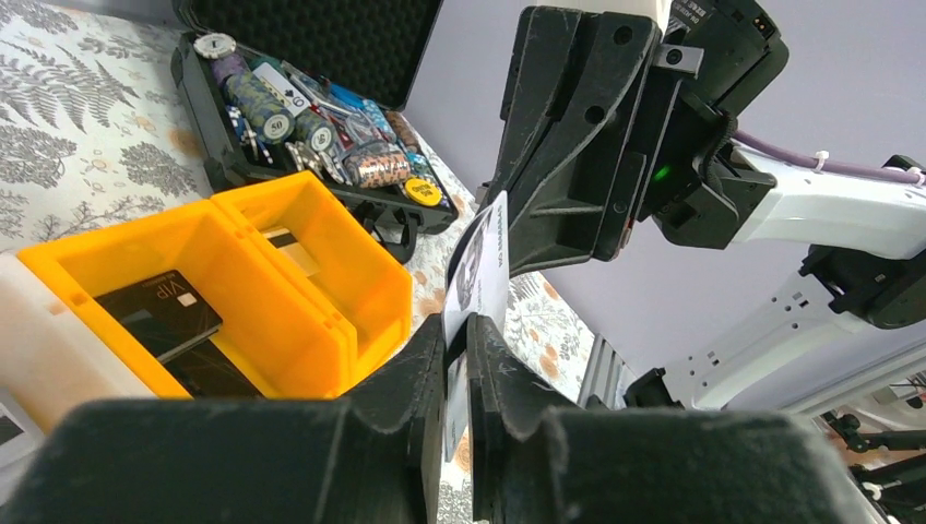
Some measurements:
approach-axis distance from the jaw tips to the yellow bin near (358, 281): 19.8 centimetres
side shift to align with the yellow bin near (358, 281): left 10.0 centimetres
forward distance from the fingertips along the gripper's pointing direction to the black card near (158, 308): 10.1 centimetres
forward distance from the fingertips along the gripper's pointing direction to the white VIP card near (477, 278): 0.8 centimetres
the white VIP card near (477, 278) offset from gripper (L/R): right 0.6 centimetres
